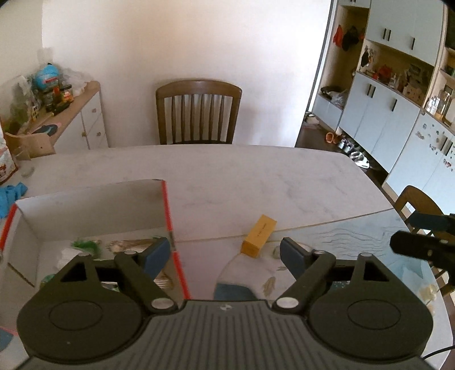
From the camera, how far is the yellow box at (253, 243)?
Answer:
around 29.2cm
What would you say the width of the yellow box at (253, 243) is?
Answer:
around 2.7cm
